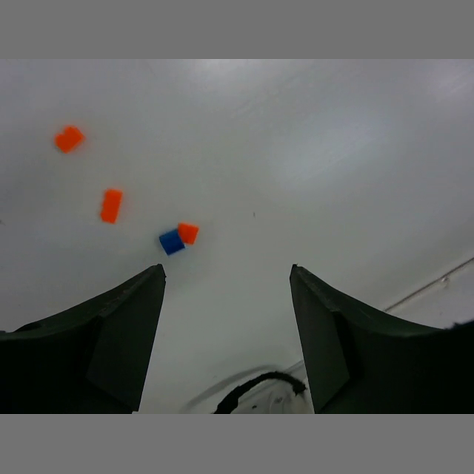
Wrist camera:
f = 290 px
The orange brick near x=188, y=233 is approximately 0.015 meters in width.
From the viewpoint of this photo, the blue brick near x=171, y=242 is 0.236 meters away.
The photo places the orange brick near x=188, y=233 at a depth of 0.241 meters.
